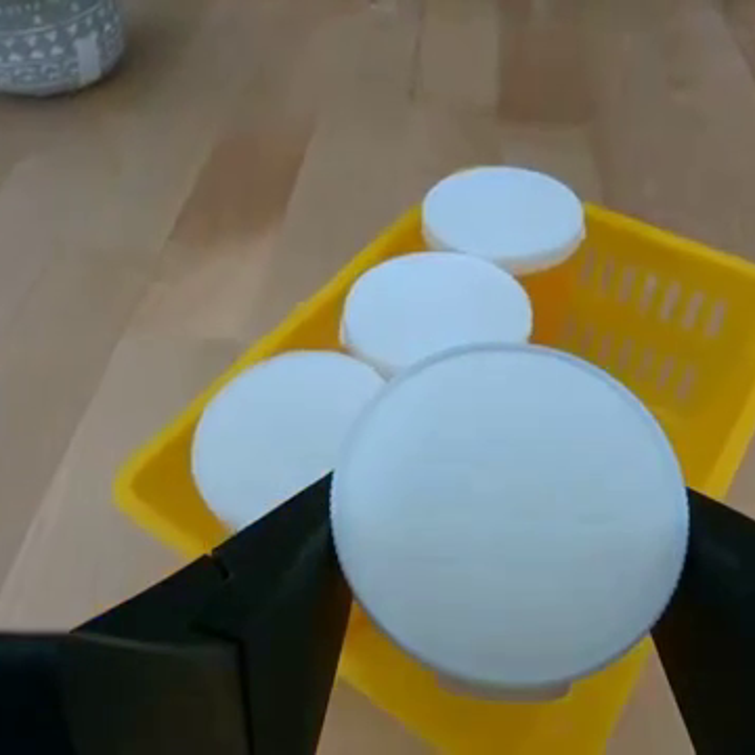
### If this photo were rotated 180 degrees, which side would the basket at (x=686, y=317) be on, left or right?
left

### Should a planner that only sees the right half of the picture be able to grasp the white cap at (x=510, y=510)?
yes

